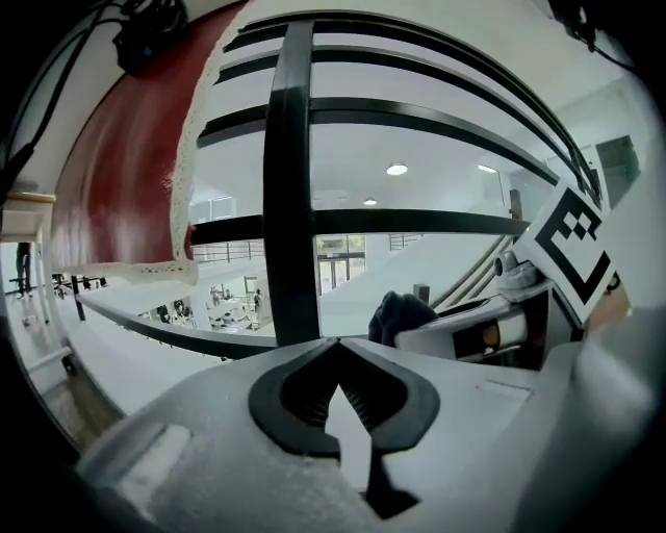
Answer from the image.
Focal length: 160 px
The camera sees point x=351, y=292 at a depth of 170.8 cm.
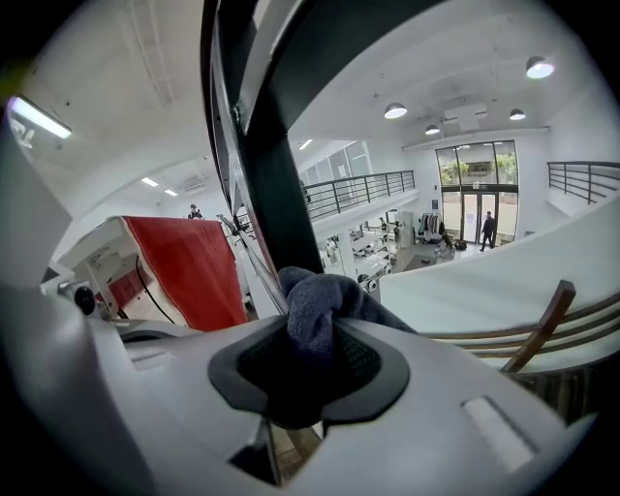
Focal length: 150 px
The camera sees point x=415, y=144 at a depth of 457.5 cm.
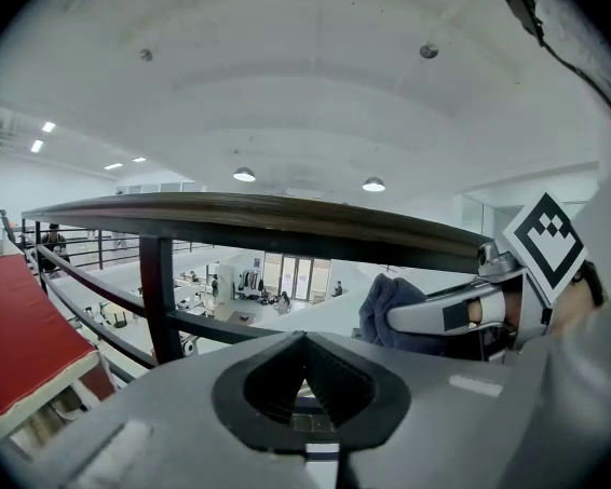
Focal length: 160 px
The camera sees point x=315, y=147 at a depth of 403.1 cm.
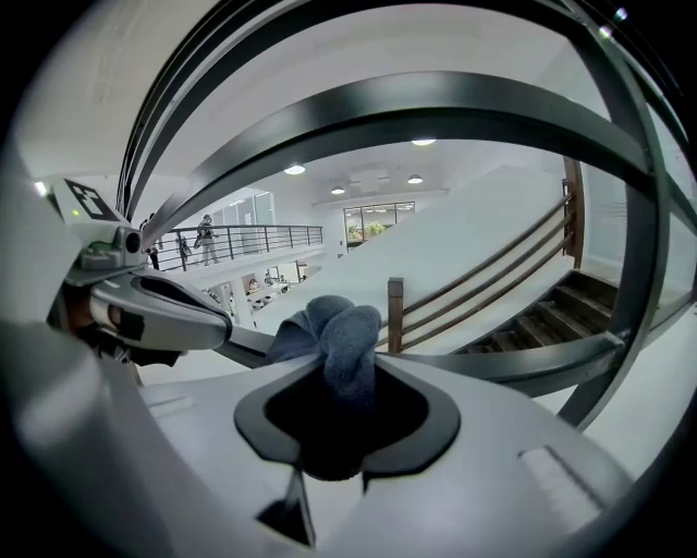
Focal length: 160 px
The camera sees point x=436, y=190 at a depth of 588.6 cm.
